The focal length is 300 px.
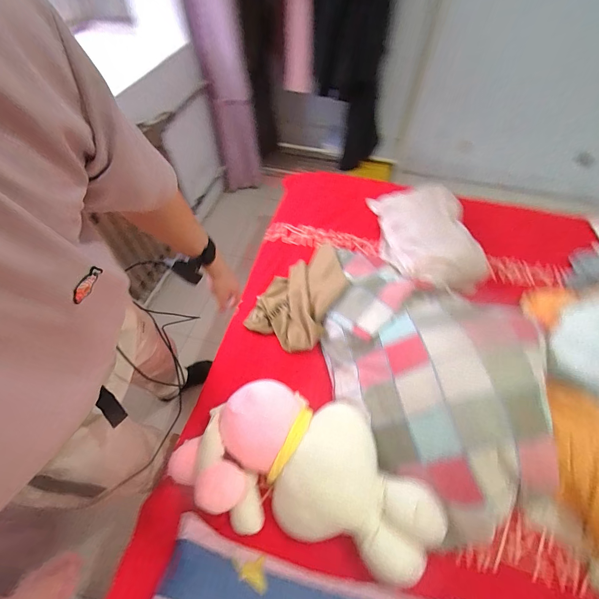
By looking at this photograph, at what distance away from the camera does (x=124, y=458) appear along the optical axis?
0.704 metres

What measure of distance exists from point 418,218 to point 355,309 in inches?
22.81

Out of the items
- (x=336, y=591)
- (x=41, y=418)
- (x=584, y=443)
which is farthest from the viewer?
(x=584, y=443)

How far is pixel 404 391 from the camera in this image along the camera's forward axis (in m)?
0.781

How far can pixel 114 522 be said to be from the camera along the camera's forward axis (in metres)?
1.123

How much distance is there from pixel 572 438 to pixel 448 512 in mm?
430

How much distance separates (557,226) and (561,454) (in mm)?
1188

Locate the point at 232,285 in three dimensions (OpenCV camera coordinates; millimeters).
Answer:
(-158, -34, 711)

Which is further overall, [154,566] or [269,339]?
[269,339]

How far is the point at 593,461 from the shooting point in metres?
0.775

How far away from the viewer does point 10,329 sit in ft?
0.736

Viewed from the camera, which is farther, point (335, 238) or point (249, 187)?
point (249, 187)

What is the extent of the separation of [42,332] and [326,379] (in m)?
0.821

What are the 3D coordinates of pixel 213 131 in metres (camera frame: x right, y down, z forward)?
(-0.503, -0.988, 1.774)

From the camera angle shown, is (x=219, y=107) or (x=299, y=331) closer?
(x=299, y=331)

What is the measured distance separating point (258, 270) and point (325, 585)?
1050 millimetres

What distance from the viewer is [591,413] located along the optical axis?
32.75 inches

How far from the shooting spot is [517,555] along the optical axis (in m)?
0.762

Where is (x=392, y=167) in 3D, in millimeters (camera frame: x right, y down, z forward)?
(639, -910, 2086)

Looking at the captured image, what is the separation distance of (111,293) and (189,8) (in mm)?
1648

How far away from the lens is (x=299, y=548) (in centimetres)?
73.3

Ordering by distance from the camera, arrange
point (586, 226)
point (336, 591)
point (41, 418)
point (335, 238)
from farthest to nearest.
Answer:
1. point (586, 226)
2. point (335, 238)
3. point (336, 591)
4. point (41, 418)

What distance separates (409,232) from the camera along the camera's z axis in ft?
4.273
